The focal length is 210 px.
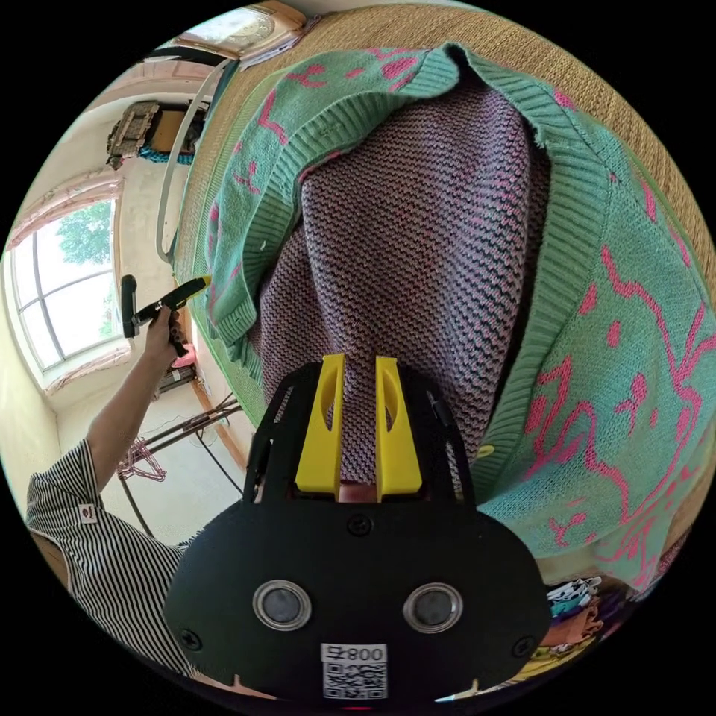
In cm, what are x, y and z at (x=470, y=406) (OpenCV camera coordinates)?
(6.4, 2.5, 11.2)

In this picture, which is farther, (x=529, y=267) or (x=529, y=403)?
(x=529, y=403)

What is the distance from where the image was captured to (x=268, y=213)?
0.504 feet

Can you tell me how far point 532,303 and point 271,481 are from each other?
0.488 ft

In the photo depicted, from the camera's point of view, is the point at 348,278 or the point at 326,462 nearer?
the point at 326,462

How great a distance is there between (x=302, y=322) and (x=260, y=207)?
11.9 cm

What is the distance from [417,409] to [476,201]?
122 millimetres

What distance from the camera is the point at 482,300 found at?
0.318 feet

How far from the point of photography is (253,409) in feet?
1.263

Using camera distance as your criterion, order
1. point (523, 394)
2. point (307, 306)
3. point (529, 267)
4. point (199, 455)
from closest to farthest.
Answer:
point (529, 267)
point (523, 394)
point (307, 306)
point (199, 455)

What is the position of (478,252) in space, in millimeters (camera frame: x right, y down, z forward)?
(64, -61, 94)

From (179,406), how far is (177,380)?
44.1 cm

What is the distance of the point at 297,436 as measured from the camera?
7.3 cm

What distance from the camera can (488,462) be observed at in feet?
0.494

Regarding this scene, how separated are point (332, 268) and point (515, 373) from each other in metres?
0.142

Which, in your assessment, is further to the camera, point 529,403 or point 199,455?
point 199,455

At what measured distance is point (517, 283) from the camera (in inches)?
3.28

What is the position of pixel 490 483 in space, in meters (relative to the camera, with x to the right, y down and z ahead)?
(0.120, 0.111, 0.153)

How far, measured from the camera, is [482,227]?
8.8 cm

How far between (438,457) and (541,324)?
0.337 ft

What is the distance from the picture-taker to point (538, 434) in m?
0.124

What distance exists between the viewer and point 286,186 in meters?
0.132

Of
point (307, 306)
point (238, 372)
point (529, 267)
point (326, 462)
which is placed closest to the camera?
point (326, 462)
